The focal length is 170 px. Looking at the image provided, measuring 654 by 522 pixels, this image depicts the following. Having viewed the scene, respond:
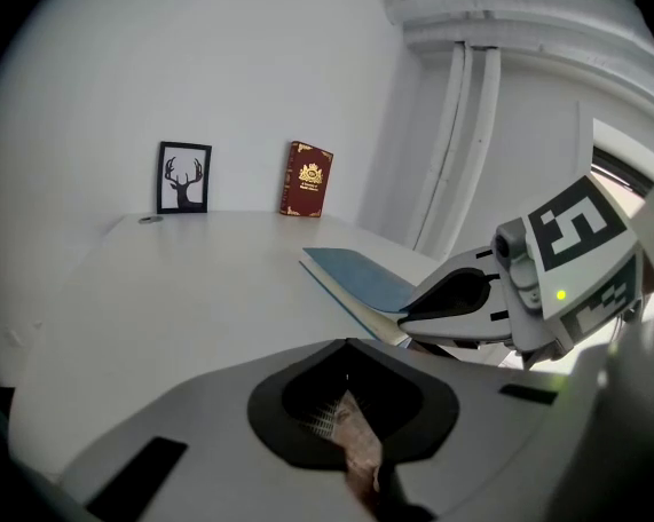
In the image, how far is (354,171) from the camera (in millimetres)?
805

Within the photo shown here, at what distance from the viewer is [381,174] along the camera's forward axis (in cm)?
94.9

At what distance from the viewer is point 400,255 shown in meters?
0.478

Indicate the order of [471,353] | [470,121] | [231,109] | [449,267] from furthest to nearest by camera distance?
[471,353], [470,121], [231,109], [449,267]

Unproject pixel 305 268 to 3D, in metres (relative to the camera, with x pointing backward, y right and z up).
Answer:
(-0.300, -0.038, -0.013)

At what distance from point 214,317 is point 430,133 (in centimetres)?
134.0

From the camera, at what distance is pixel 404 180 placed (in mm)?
1029

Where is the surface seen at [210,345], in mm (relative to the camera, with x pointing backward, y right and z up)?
(-139, -110, -79)

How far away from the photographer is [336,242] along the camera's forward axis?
46.9cm

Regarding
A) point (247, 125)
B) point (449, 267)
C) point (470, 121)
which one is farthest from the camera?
point (470, 121)

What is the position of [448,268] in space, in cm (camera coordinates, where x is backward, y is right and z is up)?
(-15.5, 12.6, -0.9)

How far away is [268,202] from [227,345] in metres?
0.571

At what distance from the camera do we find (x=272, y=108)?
0.449m

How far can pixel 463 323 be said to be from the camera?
106 mm

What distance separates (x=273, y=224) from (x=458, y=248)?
1012mm

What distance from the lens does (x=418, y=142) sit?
35.42 inches

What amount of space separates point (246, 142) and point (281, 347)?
59.5cm

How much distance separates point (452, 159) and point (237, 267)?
0.995 meters

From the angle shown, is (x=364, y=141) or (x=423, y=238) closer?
(x=364, y=141)

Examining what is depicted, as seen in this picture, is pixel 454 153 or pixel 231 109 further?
pixel 454 153

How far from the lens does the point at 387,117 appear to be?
75.7 cm

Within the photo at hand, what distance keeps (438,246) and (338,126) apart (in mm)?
755

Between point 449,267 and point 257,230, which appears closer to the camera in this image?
point 449,267
